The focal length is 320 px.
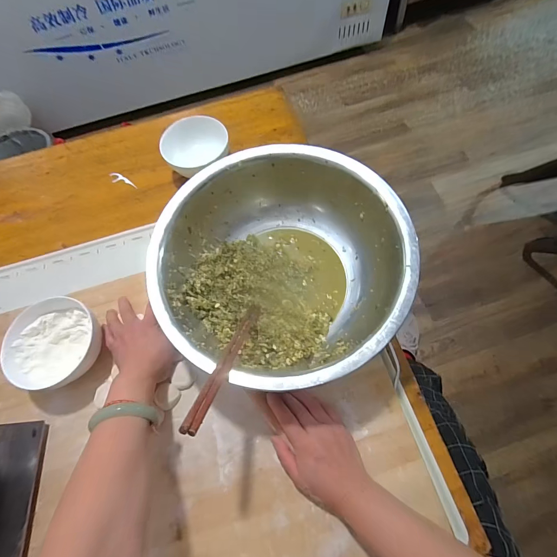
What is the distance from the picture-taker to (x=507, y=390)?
0.943 m

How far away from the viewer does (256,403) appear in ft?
1.414

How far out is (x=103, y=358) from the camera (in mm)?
492

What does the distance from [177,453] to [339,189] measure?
1.467 ft

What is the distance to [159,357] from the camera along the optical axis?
0.430m

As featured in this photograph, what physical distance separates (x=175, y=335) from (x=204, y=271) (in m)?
0.135

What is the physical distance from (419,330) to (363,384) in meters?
0.614

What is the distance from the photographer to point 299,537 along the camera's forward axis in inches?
15.20

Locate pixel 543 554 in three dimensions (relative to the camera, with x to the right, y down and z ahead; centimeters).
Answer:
(64.1, 66.9, 76.5)

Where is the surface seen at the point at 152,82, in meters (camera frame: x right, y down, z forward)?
(-0.526, -0.820, 1.318)

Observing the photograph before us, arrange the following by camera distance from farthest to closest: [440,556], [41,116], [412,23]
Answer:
[412,23] > [41,116] > [440,556]

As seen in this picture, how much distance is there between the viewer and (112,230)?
61.6 cm

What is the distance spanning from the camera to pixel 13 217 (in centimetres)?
63.0

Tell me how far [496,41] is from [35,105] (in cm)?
214.4

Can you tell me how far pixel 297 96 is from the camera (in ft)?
4.858

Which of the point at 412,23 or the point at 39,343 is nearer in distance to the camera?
the point at 39,343

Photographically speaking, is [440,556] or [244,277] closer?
[440,556]

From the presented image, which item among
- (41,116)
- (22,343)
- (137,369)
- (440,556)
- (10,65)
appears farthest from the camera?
(41,116)

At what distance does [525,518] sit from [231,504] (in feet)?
2.797

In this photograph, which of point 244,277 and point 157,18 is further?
point 157,18

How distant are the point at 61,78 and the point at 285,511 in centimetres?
156.1

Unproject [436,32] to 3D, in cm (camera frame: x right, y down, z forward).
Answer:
(80.8, -126.0, 161.5)

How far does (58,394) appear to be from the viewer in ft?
1.551
